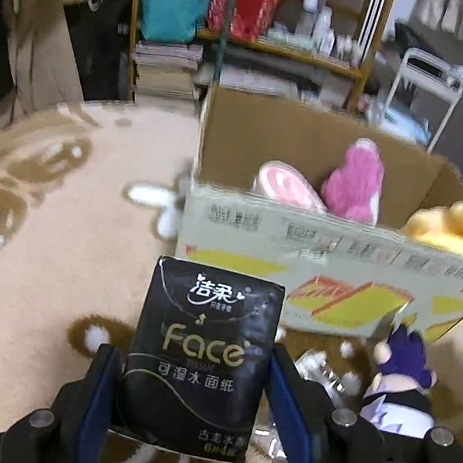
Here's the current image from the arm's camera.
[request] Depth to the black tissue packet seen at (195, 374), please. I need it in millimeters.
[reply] 102 mm
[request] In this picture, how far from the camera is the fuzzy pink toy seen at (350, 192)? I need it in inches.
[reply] 9.5 in
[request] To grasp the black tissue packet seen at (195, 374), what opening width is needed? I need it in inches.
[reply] 1.7 in
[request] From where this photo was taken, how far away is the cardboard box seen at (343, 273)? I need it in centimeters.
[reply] 18.8 cm
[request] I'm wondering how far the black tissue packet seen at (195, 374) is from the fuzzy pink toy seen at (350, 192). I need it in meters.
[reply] 0.205 m
